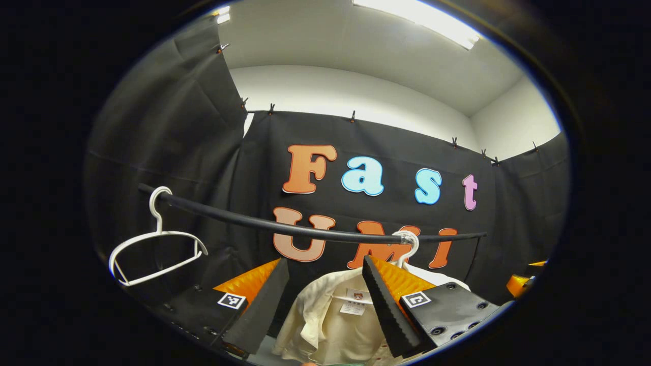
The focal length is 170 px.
In camera coordinates, the spot at (208,207) has a depth of 18.4 centimetres.
A straight line from the spot at (244,132) to the spot at (208,207) would be 110.6 centimetres long.
Straight-line distance, the spot at (341,118) to the spot at (315,167): 46.4 centimetres.
The camera depth at the spot at (315,167) is 96.9 centimetres.
From the lens, the spot at (398,199) is about 87.8 centimetres away.
